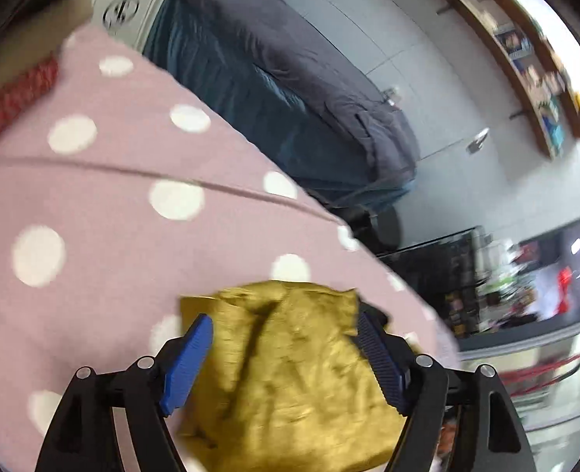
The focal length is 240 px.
<question>Which is nearer to the camera, would you say: the surface at column 90, row 302 or the surface at column 454, row 104?</question>
<answer>Looks like the surface at column 90, row 302.</answer>
<question>how far apart the surface at column 454, row 104 and the surface at column 106, row 216
I need it in inches.</question>
<answer>About 59.5 in apart.</answer>
<question>Give me the depth of the surface at column 436, row 143. I need it in inches.</question>
<answer>I'd estimate 44.1 in.</answer>
<question>Let me know the depth of the surface at column 308, row 264. I need it in inches.</question>
<answer>16.5 in.</answer>
